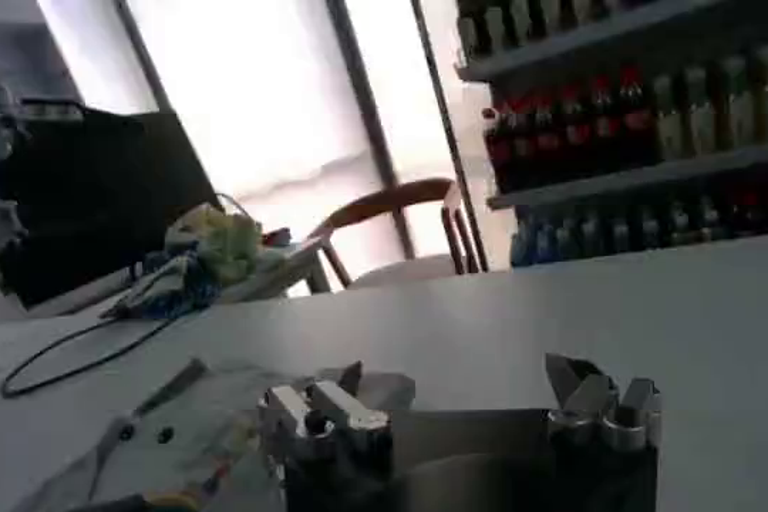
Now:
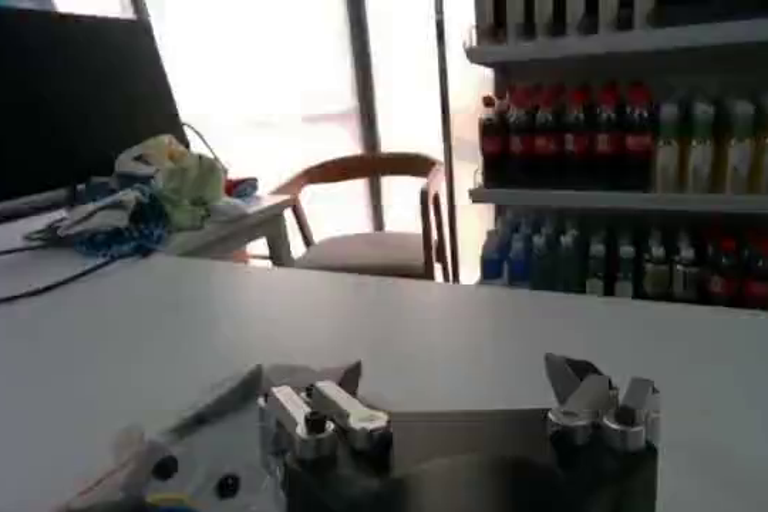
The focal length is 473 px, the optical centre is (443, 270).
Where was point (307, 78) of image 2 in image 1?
[320, 132]
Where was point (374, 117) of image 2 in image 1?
[387, 155]
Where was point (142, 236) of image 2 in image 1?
[197, 295]
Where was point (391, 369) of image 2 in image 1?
[427, 351]
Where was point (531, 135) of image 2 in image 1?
[533, 136]
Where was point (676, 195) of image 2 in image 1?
[686, 161]
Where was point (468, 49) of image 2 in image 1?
[459, 69]
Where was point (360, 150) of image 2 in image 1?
[379, 187]
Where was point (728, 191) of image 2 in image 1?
[737, 146]
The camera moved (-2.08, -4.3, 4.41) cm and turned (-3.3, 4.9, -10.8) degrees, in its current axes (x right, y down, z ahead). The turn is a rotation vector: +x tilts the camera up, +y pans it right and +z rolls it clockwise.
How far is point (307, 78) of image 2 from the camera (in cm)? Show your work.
In image 1: (320, 132)
Lens distortion: small
With the camera's turn undone = (320, 132) rotated by (3.3, -4.9, 10.8) degrees = (305, 73)
Disparity in y = 73 - 78 = -5 px, too small to triangulate
Depth ≈ 204.7 cm
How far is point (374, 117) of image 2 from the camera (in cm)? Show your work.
In image 1: (387, 155)
Lens distortion: small
With the camera's turn undone = (387, 155) rotated by (3.3, -4.9, 10.8) degrees = (370, 112)
Disparity in y = 112 - 117 = -5 px, too small to triangulate
Depth ≈ 198.9 cm
